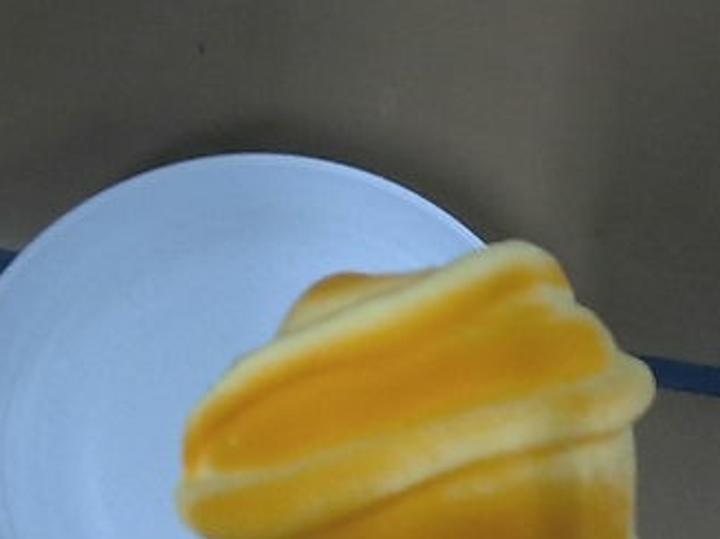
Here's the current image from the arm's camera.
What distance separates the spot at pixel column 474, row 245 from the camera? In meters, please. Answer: About 0.31 meters.
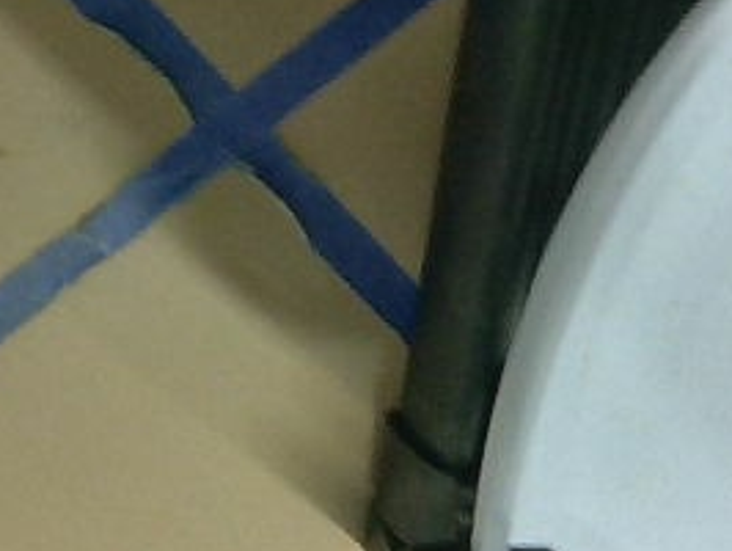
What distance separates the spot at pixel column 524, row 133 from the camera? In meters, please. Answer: About 0.23 meters.
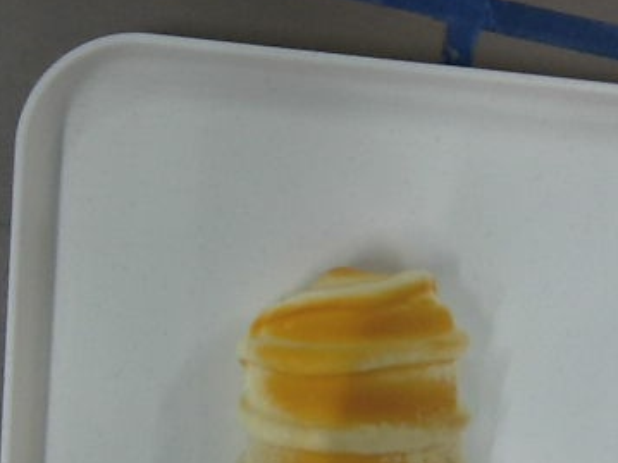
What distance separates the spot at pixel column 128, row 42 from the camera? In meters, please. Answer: About 0.23 meters.
